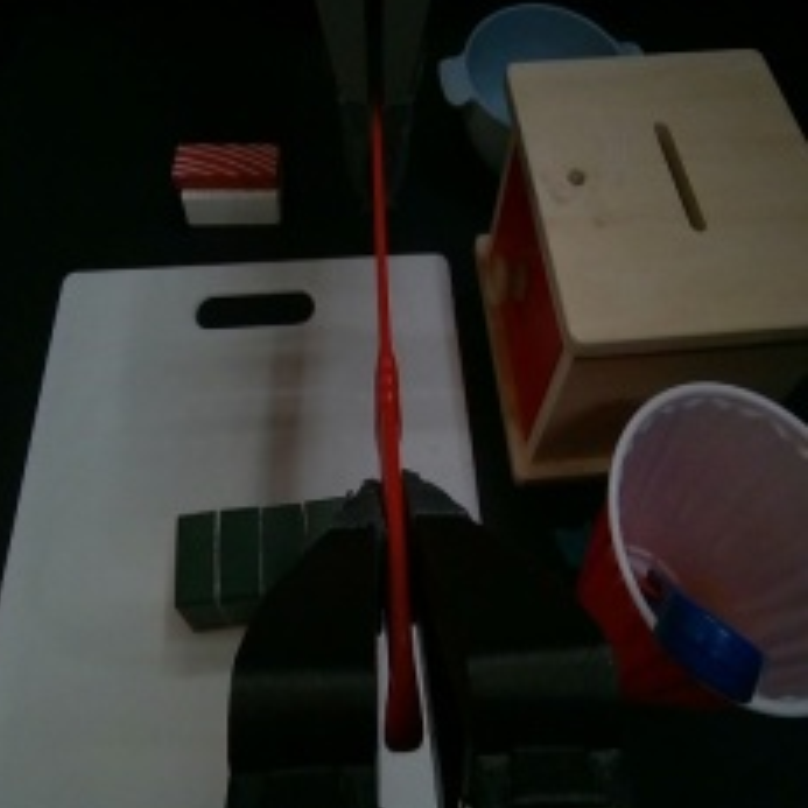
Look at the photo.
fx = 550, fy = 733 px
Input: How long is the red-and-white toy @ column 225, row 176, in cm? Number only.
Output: 7.1
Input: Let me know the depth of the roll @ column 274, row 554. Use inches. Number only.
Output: 10.8
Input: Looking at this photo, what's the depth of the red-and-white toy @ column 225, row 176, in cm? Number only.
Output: 37.5
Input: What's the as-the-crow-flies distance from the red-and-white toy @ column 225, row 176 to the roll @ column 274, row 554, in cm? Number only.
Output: 21.2
